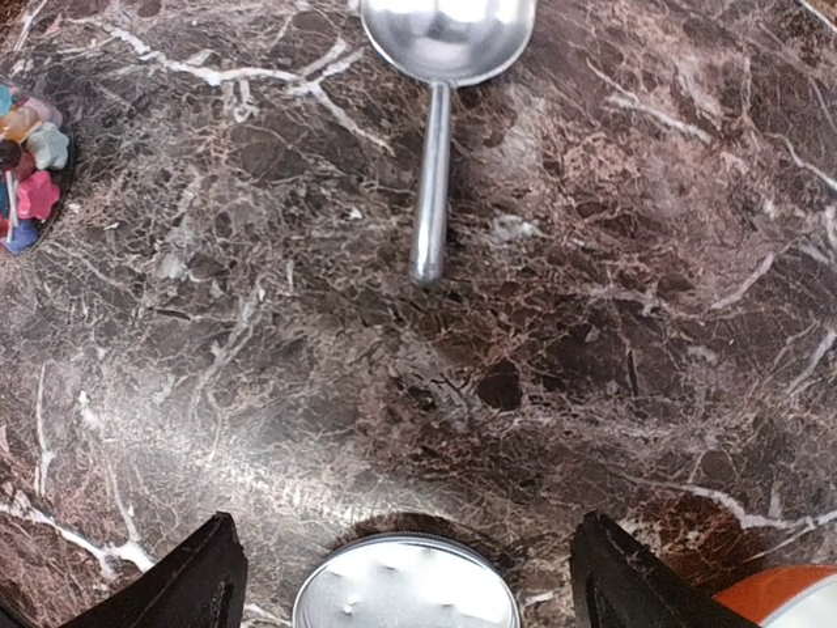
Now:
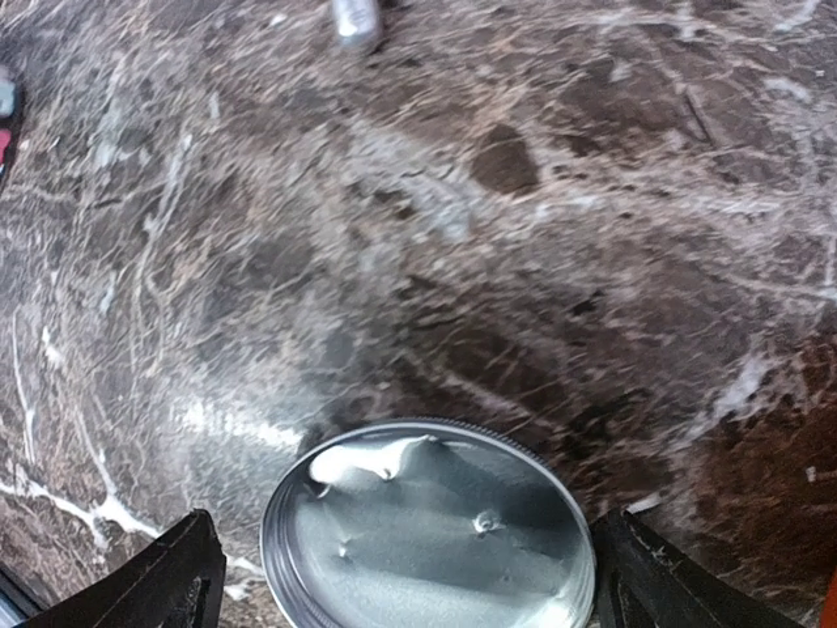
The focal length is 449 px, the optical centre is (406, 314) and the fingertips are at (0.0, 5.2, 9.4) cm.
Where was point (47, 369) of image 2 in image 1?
[80, 426]
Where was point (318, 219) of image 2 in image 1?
[366, 394]
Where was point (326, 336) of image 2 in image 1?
[357, 473]
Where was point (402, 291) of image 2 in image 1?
[416, 455]
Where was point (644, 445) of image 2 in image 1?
[548, 563]
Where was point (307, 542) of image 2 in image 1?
[323, 604]
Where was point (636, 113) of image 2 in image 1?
[593, 366]
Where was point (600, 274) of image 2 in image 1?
[543, 465]
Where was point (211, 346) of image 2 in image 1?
[261, 458]
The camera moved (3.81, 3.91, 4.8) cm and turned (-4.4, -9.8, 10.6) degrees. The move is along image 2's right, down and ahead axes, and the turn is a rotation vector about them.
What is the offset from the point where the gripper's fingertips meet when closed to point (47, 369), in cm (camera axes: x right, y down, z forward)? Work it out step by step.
Same point in image 1: (80, 426)
Lens distortion: too large to triangulate
Depth ≈ 14.1 cm
Right of the camera ≈ -14.6 cm
Down from the camera ≈ 2.2 cm
From the fingertips = (right, down, depth) - fingertips = (-14.6, 2.2, 14.1) - (0.0, 5.2, 9.4) = (-14.6, -3.0, 4.7) cm
Between the fingers? no
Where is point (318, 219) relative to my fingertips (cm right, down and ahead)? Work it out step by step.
Same point in image 1: (366, 394)
Lens distortion: small
Without the rotation = (366, 394) rotated by (4.4, 9.8, -10.6) degrees = (455, 358)
Shift in y = 358 - 219 = 139 px
Pixels from centre = 358 - 314 = 44 px
Depth = (focal length × move down - pixels from centre × move ahead) / shift = (449 × 3.91 - 44 × 4.8) / 139 = (1755.59 - 211.2) / 139 = 1544.39 / 139 = 11.1 cm
Right of the camera ≈ -2.3 cm
Down from the camera ≈ -2.5 cm
From the fingertips = (right, down, depth) - fingertips = (-2.3, -2.5, 11.1) - (0.0, 5.2, 9.4) = (-2.3, -7.7, 1.7) cm
Between the fingers? no
